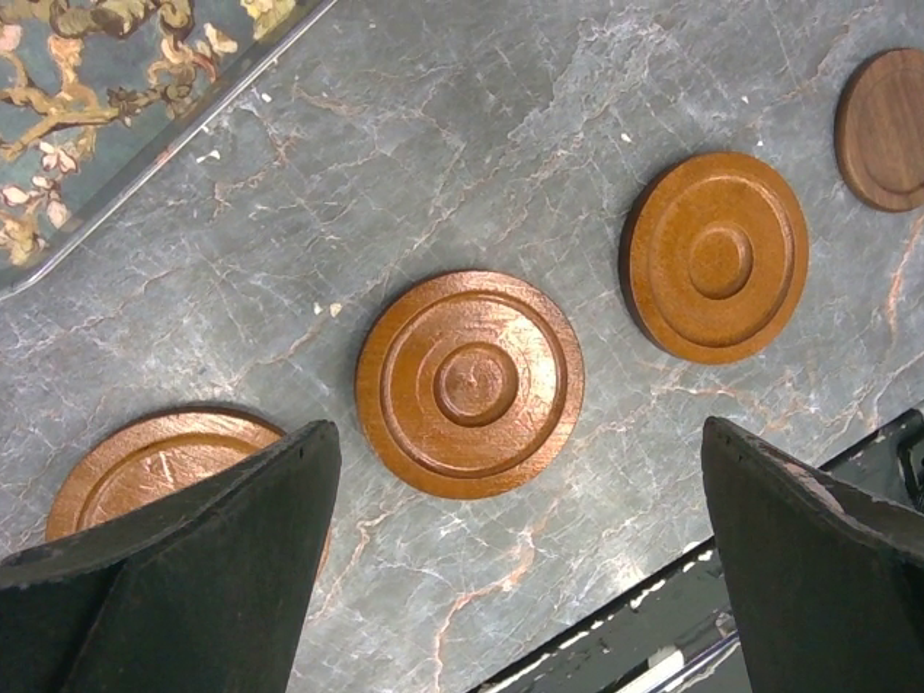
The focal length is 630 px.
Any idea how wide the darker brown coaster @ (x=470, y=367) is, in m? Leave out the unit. 0.108
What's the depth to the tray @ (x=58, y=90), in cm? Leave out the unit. 23.2
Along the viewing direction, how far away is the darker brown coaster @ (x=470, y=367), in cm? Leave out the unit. 29.6
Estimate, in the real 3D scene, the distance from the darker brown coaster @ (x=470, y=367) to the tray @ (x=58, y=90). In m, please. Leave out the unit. 0.192
